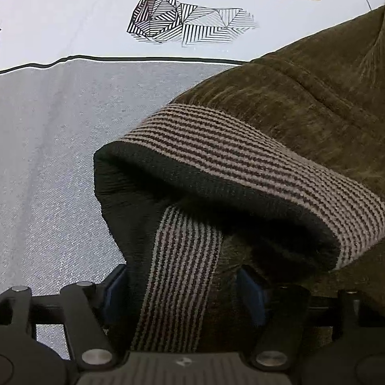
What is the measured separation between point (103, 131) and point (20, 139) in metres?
0.076

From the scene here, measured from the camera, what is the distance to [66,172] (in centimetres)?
19.6

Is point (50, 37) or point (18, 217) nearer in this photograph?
point (18, 217)

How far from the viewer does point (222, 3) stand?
0.259 metres

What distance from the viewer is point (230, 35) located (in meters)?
0.239

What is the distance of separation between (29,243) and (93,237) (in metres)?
0.049

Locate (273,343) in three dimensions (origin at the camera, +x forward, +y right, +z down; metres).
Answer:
(0.064, 0.020, 0.037)

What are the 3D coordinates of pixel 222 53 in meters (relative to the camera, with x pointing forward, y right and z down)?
(0.230, 0.026, -0.117)

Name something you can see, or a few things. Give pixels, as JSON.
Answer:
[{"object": "striped waistband", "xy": [178, 283]}]

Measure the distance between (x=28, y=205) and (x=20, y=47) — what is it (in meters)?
0.200

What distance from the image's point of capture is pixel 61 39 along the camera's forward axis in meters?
0.254

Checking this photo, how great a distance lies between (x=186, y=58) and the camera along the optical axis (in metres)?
0.229

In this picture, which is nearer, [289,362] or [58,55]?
[289,362]

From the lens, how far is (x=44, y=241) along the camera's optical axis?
178 mm

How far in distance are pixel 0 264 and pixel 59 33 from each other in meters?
0.237

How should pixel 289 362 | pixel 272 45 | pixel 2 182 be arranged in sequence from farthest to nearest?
pixel 272 45, pixel 2 182, pixel 289 362

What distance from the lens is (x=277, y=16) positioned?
24.9 centimetres

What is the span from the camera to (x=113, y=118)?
210 mm
